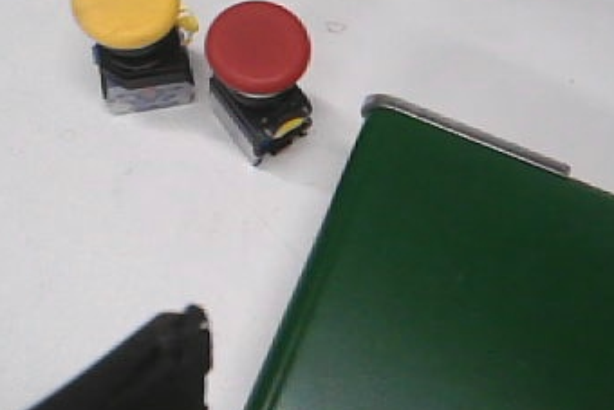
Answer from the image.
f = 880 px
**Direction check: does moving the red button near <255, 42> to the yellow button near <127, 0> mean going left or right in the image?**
left

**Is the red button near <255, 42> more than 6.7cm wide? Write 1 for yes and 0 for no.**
0

